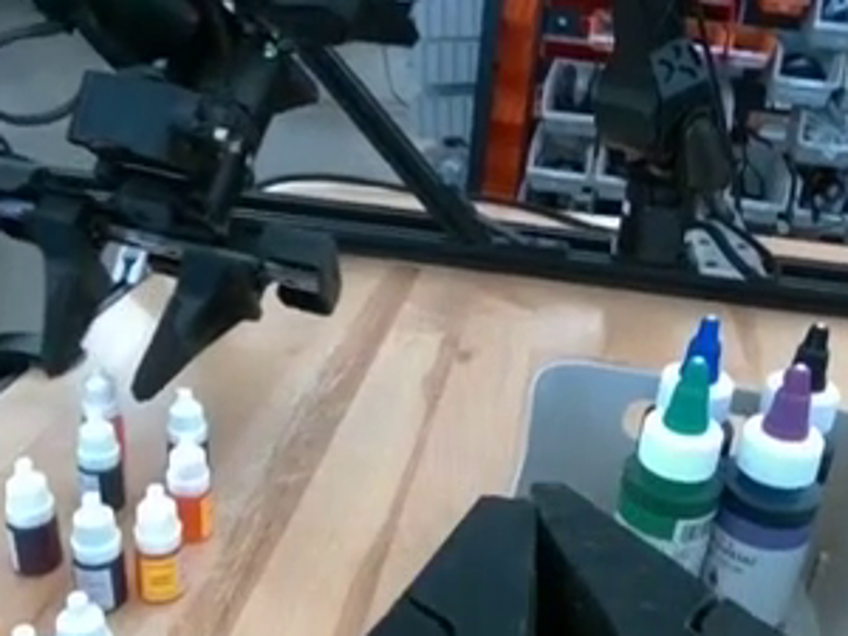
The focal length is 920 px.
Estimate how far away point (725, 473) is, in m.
0.319
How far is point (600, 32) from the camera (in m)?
2.187
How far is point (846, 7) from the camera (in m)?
1.974
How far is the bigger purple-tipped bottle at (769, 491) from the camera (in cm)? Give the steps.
Physical span ~ 3.1 cm
Edge pixels: (726, 481), (817, 502)
Apparent span = sqrt((817 - 726)**2 + (502 - 481)**2) = 93 px
Depth = focal length * physical span / apparent span = 920 * 3.1 / 93 = 30.7 cm
